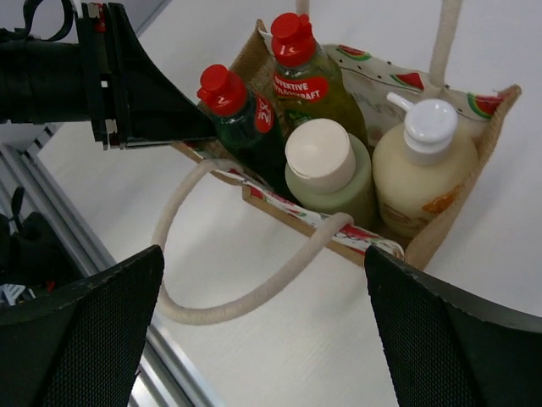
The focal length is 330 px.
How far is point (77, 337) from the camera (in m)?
0.08
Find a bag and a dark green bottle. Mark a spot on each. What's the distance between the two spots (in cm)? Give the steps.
Bag: at (371, 76), depth ≈ 25.2 cm
Dark green bottle: at (249, 131), depth ≈ 24.5 cm
Difference across the image ≈ 10.3 cm
Depth difference = 25.2 − 24.5 = 0.7 cm
Straight-line distance = √(difference across the image² + depth difference²) = √(10.3² + 0.7²) = 10.3 cm
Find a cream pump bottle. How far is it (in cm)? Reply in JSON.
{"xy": [422, 160], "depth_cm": 22.2}
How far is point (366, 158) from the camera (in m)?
0.26
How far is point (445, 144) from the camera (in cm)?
20.6
